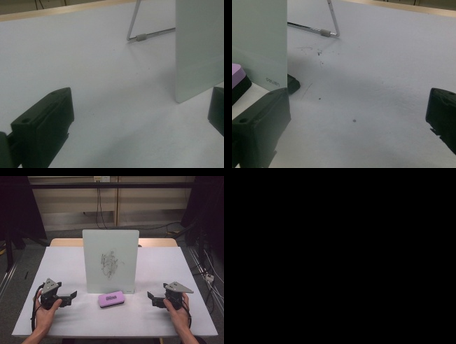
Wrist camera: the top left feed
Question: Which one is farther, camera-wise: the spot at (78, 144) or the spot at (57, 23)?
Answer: spot at (57, 23)

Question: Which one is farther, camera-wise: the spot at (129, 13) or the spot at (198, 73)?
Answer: spot at (129, 13)

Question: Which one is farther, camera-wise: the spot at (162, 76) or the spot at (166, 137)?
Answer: spot at (162, 76)

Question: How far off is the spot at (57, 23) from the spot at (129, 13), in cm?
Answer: 16.1

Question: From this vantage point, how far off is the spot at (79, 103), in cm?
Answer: 18.3

